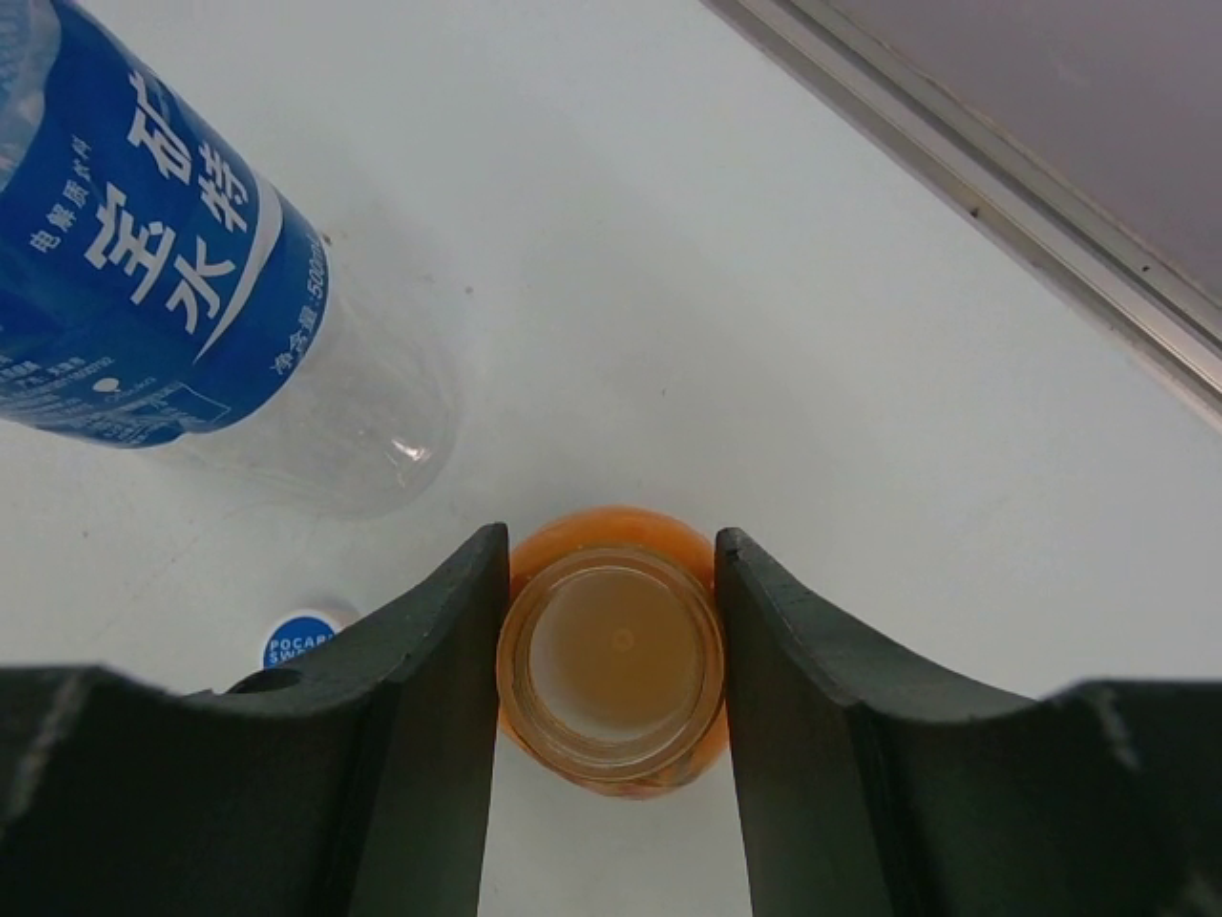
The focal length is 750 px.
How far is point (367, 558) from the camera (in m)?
0.246
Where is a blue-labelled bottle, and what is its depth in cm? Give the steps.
Position in the image: (176, 319)
Edges: (37, 426), (268, 184)
Apparent span = sqrt((268 - 37)**2 + (426 - 184)**2) = 335 px
Actual span ~ 6.0 cm
Distance from the camera = focal length * actual span / apparent span = 750 * 6.0 / 335 = 13.4 cm
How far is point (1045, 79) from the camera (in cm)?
28.0
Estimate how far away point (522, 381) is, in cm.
25.7
